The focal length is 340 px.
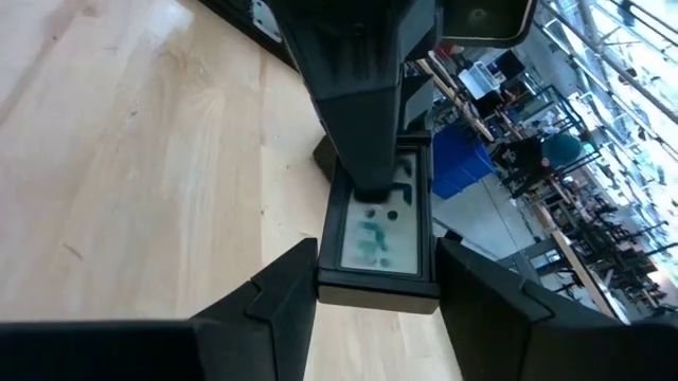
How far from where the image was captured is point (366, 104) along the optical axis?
0.113 metres

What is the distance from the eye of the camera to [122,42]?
1.013 ft

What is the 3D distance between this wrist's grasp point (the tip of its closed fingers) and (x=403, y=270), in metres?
0.016

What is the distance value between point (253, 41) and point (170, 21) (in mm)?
140

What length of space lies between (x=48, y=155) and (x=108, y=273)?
8.6 cm

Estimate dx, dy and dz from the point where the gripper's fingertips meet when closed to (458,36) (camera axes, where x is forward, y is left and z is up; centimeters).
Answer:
(6.8, -5.1, 10.0)

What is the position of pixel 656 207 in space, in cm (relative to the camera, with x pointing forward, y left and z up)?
(408.3, -381.2, -19.4)

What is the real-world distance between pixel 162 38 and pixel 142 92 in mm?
93

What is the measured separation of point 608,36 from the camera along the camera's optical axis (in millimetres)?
4402

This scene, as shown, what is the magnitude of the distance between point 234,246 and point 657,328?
276mm

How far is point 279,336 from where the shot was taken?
6.1 cm

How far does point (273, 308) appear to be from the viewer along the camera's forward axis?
0.062 meters

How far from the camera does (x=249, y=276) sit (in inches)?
10.92

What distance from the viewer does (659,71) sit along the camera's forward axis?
396.4 cm

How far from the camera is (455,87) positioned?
103.77 inches

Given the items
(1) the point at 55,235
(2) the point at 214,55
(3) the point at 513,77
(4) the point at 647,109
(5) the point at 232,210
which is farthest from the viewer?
(3) the point at 513,77

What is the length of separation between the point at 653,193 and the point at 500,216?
176.0 cm

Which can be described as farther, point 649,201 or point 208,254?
point 649,201

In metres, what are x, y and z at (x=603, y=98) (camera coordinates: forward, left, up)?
(4.558, -3.542, 1.257)

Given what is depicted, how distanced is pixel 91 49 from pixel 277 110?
206mm

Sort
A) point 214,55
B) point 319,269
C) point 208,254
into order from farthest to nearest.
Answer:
point 214,55
point 208,254
point 319,269

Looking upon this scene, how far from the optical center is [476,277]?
7.6cm

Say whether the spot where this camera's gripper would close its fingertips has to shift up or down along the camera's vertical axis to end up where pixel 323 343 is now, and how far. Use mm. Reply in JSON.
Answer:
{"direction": "down", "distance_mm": 114}

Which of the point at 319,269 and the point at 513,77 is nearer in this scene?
the point at 319,269

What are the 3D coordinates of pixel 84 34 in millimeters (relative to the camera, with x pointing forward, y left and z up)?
(282, 215, 132)

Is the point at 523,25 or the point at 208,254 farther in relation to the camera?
the point at 208,254

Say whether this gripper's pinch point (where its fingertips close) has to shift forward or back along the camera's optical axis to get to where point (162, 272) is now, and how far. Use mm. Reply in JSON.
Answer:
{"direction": "forward", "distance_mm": 119}
